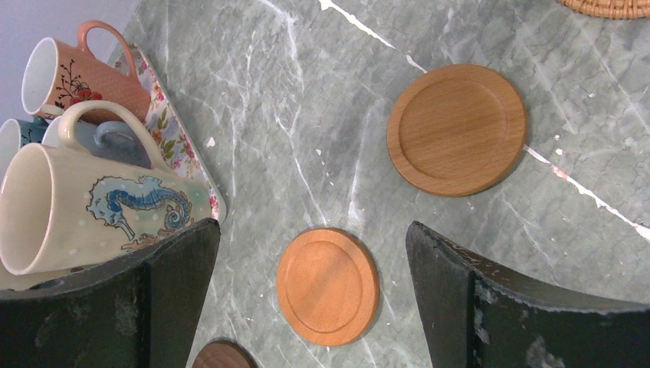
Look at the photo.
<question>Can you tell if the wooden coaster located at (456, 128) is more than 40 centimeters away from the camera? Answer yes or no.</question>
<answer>no</answer>
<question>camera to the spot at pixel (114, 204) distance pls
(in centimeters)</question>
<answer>24.5 centimeters</answer>
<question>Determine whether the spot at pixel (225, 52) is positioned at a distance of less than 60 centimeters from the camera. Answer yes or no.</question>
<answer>yes</answer>
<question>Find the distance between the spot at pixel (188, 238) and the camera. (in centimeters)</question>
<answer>11.8 centimeters</answer>
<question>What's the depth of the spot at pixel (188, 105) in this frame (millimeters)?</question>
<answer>378 millimeters</answer>
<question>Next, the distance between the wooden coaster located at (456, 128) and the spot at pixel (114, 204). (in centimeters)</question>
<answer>25.2 centimeters</answer>
